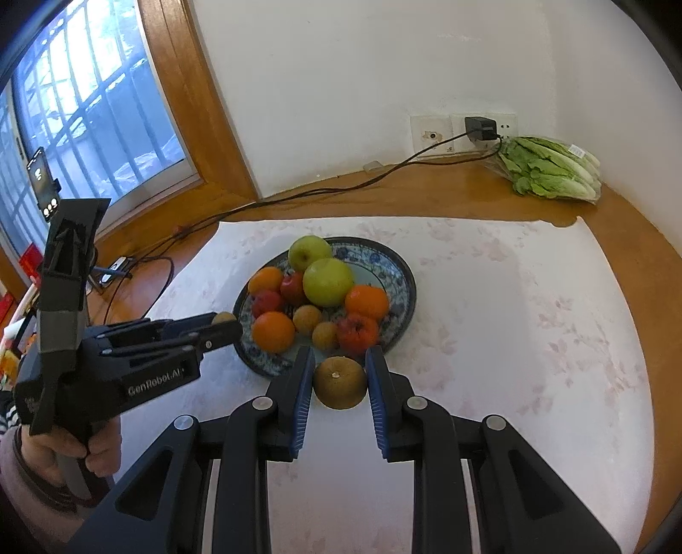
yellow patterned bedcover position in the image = No yellow patterned bedcover visible
blue patterned plate position in the image = x=403, y=273
nearest pick (the surface at x=285, y=408, the surface at x=488, y=163) = The surface at x=285, y=408
Euclidean distance the surface at x=353, y=159 to the surface at x=115, y=313 = 557mm
